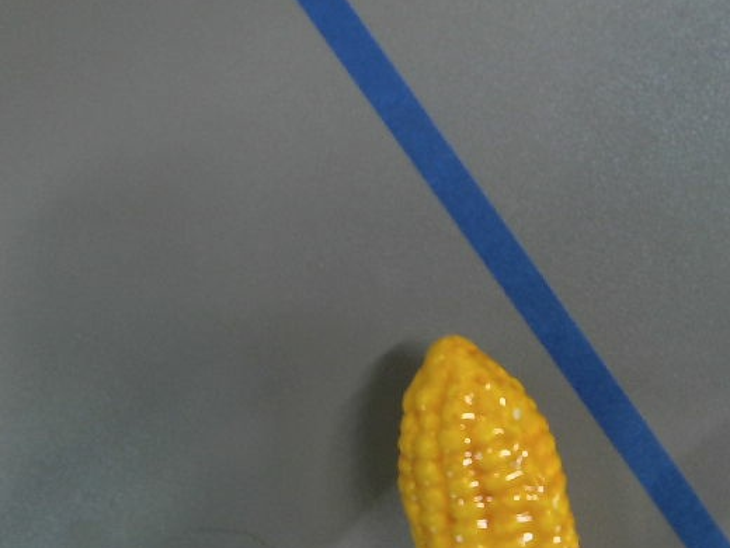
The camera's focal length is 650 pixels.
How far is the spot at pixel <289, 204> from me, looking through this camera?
It's about 6.5 inches away.
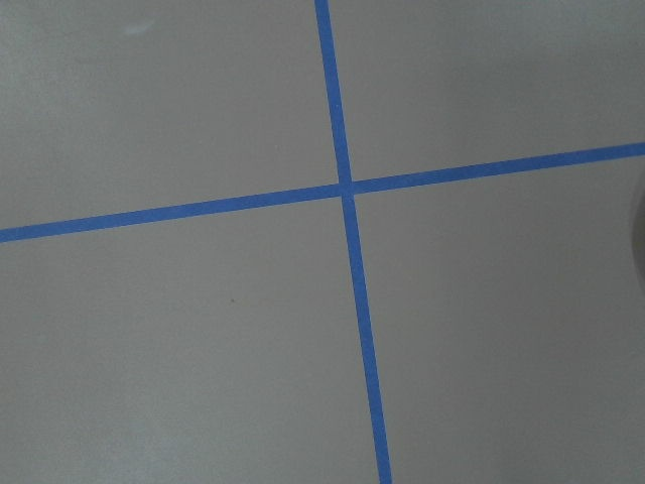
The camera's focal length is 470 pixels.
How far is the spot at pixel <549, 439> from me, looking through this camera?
It's about 14.9 inches away.
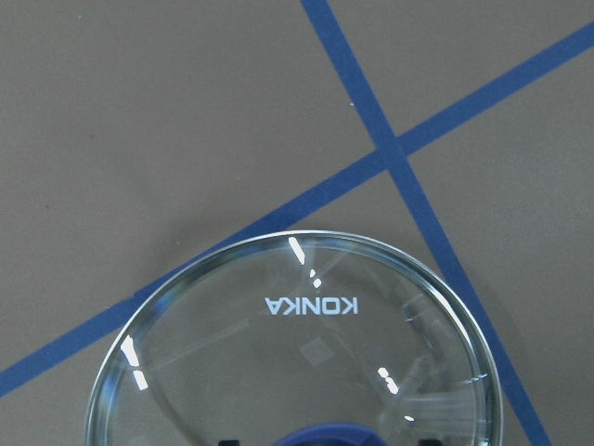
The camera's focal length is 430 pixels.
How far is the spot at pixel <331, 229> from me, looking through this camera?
It's about 7.9 inches away.
